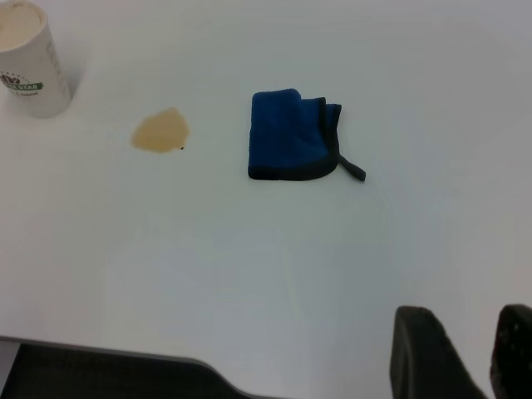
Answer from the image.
If a scanner read this picture from top to bottom, which of the cup at 30,70 or the blue rag at 293,135 would get scanned last? the blue rag
Horizontally in the camera view, the space between the cup at 30,70 and the blue rag at 293,135 lies on which side of the cup at 30,70, right or left? right
If you push the cup at 30,70 toward the centre of the photo, on which side of it are you, right or left? left
Which border of the frame, left or right, lies nearest the tea stain at 163,132? left
If a text caption were centered exactly between the blue rag at 293,135 and the tea stain at 163,132, on which side of the caption would the tea stain at 163,132 be: left or right? left
